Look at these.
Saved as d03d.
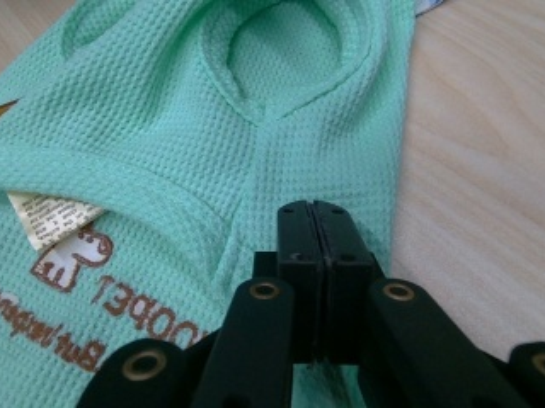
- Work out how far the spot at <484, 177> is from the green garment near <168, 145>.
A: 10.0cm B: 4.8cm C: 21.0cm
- A
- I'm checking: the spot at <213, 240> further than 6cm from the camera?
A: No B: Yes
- B
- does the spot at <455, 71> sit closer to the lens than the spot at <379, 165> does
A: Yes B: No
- B
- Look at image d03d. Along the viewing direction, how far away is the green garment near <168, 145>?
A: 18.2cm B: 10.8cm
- B
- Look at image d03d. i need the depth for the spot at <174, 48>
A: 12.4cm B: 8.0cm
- A
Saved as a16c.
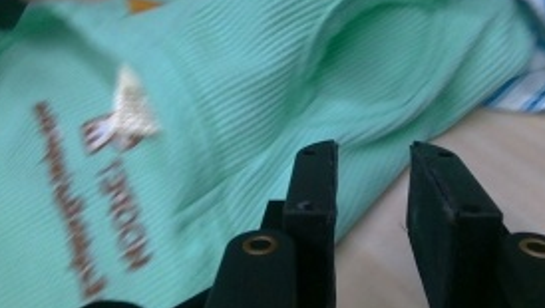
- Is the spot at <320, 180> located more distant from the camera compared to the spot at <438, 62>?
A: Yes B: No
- B
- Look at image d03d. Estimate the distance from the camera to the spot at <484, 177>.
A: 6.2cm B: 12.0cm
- B
